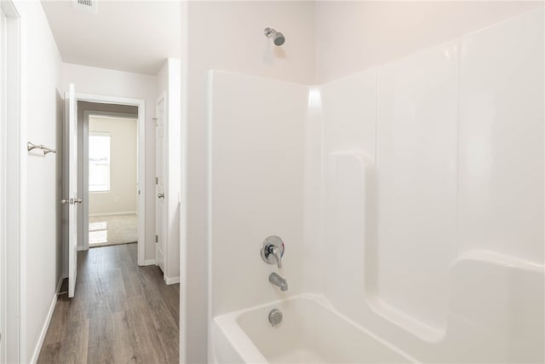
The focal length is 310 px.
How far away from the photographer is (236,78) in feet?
4.95

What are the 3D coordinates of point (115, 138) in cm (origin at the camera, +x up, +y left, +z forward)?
(106, 382, 744)

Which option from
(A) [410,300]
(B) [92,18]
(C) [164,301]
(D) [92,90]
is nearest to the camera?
(A) [410,300]

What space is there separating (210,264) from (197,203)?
12.0 inches

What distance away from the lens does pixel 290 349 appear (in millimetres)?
1597

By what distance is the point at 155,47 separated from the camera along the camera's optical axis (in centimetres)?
297

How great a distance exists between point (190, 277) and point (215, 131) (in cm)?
71

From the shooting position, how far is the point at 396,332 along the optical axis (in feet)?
4.09

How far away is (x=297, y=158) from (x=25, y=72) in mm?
1559

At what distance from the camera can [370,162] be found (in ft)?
4.62

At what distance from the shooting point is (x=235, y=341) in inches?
50.1

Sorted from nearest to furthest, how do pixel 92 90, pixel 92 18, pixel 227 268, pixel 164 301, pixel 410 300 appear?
pixel 410 300 < pixel 227 268 < pixel 92 18 < pixel 164 301 < pixel 92 90

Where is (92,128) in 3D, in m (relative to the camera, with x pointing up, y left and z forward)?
(1.26, 4.23, 7.18)

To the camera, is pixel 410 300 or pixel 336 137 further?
pixel 336 137

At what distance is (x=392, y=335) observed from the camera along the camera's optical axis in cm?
126

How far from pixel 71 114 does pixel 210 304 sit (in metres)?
2.37

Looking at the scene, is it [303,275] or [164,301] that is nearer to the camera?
[303,275]

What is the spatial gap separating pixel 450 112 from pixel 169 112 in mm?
2840

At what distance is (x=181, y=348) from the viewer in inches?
59.6

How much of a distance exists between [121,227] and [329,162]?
5839 mm

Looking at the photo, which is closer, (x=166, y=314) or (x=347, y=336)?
(x=347, y=336)

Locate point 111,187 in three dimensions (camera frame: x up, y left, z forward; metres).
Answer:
(-0.13, 3.97, 7.55)

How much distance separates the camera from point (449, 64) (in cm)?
111
